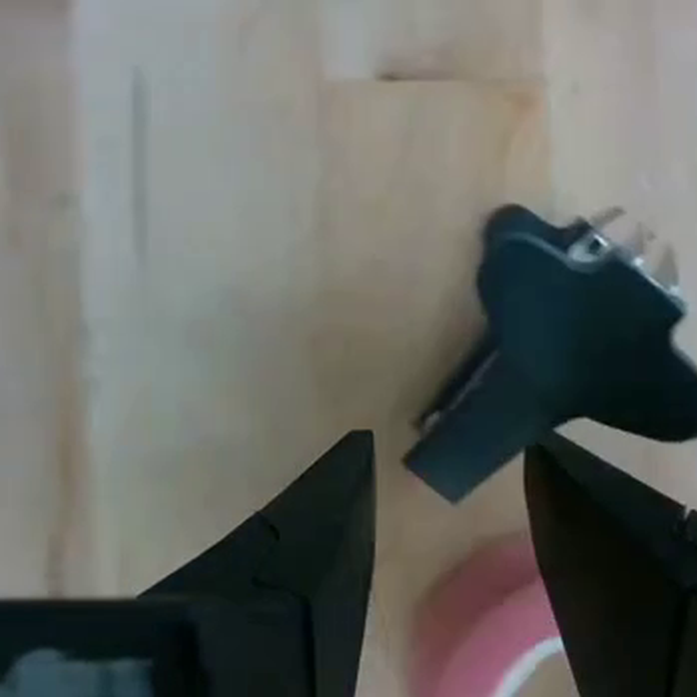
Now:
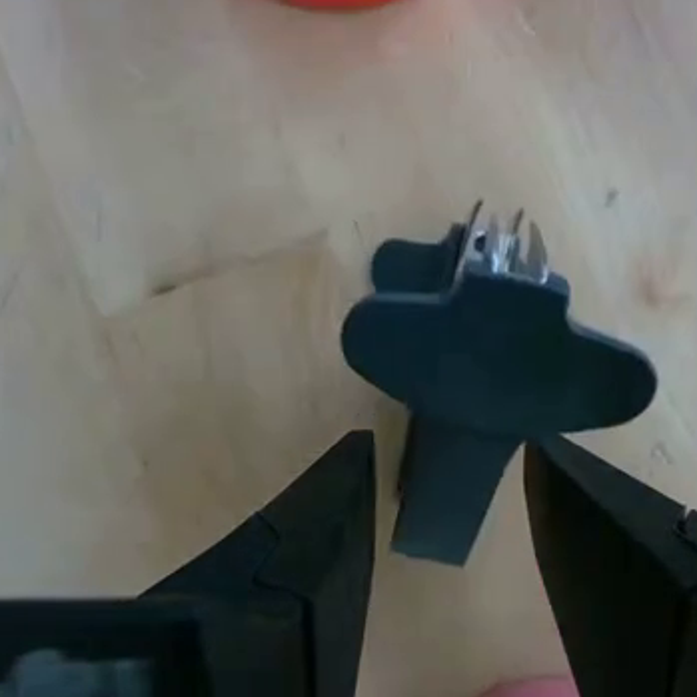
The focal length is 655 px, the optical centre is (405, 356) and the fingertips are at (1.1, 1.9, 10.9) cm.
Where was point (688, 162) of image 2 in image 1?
out of view
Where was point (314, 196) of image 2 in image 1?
[549, 48]
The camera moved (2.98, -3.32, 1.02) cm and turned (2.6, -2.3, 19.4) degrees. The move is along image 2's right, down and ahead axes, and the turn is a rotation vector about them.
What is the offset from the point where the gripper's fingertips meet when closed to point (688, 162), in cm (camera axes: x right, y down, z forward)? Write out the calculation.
In image 1: out of view, so can't triangulate
Depth by eye ≈ 12.5 cm
Right of the camera = (x - centre x) × depth / focal length = (688 - 405) × 12.5 / 655 = 5.4 cm
Down from the camera = (y - centre y) × depth / focal length = (162 - 356) × 12.5 / 655 = -3.7 cm
From the fingertips = (right, down, depth) - fingertips = (5.4, -3.7, 12.5) - (1.1, 1.9, 10.9) = (4.3, -5.6, 1.6) cm
Between the fingers? no
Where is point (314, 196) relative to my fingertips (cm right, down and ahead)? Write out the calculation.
In image 1: (549, 48)
Lens distortion: small
Without the rotation = (549, 48) rotated by (-2.6, 2.3, -19.4) degrees = (469, 47)
Disparity in x = 469 - 314 = 155 px
Pixels from centre = 469 - 405 = 64 px
Depth = (focal length × move right - pixels from centre × move ahead) / disparity = (655 × 2.98 - 64 × 1.02) / 155 = (1951.9 - 65.28) / 155 = 1886.62 / 155 = 12.2 cm
Right of the camera = (x - centre x) × depth / focal length = (314 - 405) × 12.2 / 655 = -1.7 cm
Down from the camera = (y - centre y) × depth / focal length = (196 - 356) × 12.2 / 655 = -3.0 cm
From the fingertips = (right, down, depth) - fingertips = (-1.7, -3.0, 12.2) - (1.1, 1.9, 10.9) = (-2.8, -4.9, 1.3) cm
Between the fingers? no
